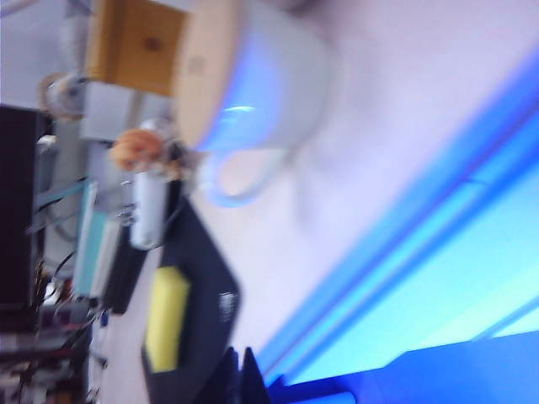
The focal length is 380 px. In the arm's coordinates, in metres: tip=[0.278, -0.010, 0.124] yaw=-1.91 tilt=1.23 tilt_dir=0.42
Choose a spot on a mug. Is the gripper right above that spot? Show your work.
Mug: pixel (251, 84)
Going straight down, the gripper lands at: (508, 331)
Error right in the image ≈ -0.082 m
Error up in the image ≈ 0.119 m
Image right, in the arm's axes = (cos(yaw), sin(yaw)) = (cos(-1.91), sin(-1.91)) = (-0.333, -0.943)
Image up, in the arm's axes = (-sin(yaw), cos(yaw)) = (0.943, -0.333)
Move = error right × image right + error up × image up = -0.082 × (-0.333, -0.943) + 0.119 × (0.943, -0.333) = (0.140, 0.038) m
Target = tip + move = (0.278, -0.010) + (0.140, 0.038) = (0.418, 0.028) m
Distance to move = √(0.140² + 0.038²) = 0.145 m
Lined up (within 0.02 m)? 0.145 ≥ 0.02, so no
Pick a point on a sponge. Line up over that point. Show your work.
Sponge: pixel (171, 286)
Going straight down, the gripper lands at: (508, 331)
Error right in the image ≈ -0.350 m
Error up in the image ≈ 0.007 m
Image right, in the arm's axes = (cos(yaw), sin(yaw)) = (cos(-1.91), sin(-1.91)) = (-0.333, -0.943)
Image up, in the arm's axes = (-sin(yaw), cos(yaw)) = (0.943, -0.333)
Move = error right × image right + error up × image up = -0.350 × (-0.333, -0.943) + 0.007 × (0.943, -0.333) = (0.123, 0.328) m
Target = tip + move = (0.278, -0.010) + (0.123, 0.328) = (0.401, 0.318) m
Distance to move = √(0.123² + 0.328²) = 0.350 m
Lined up before moving (within 0.02 m)? 0.350 ≥ 0.02, so no
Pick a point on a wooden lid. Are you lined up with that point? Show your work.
Wooden lid: pixel (208, 48)
Going straight down, the gripper lands at: (508, 331)
Error right in the image ≈ -0.102 m
Error up in the image ≈ 0.147 m
Image right, in the arm's axes = (cos(yaw), sin(yaw)) = (cos(-1.91), sin(-1.91)) = (-0.333, -0.943)
Image up, in the arm's axes = (-sin(yaw), cos(yaw)) = (0.943, -0.333)
Move = error right × image right + error up × image up = -0.102 × (-0.333, -0.943) + 0.147 × (0.943, -0.333) = (0.173, 0.047) m
Target = tip + move = (0.278, -0.010) + (0.173, 0.047) = (0.451, 0.037) m
Distance to move = √(0.173² + 0.047²) = 0.179 m
Lined up (within 0.02 m)? 0.179 ≥ 0.02, so no
